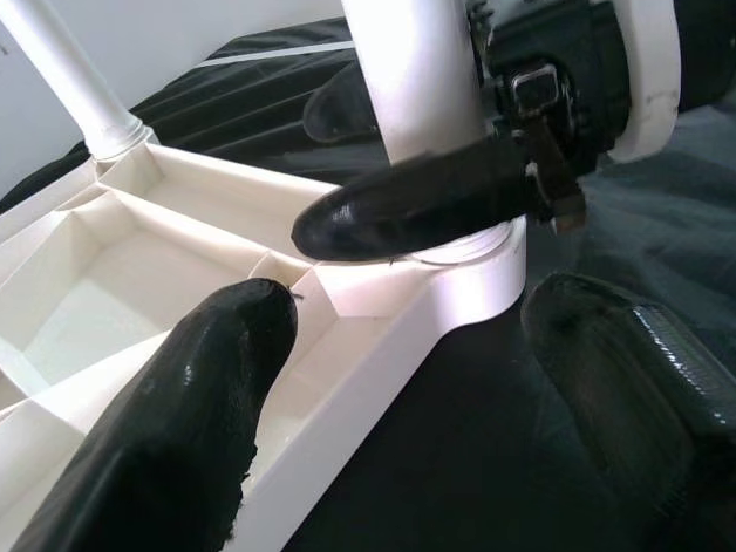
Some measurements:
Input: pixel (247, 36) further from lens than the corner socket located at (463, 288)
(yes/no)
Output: yes
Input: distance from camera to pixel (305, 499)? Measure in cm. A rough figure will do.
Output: 16
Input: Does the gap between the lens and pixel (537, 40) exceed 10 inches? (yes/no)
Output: no
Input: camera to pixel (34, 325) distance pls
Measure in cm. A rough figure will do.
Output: 28
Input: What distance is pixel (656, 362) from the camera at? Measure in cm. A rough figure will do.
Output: 6
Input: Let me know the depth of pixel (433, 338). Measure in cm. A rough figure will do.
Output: 19
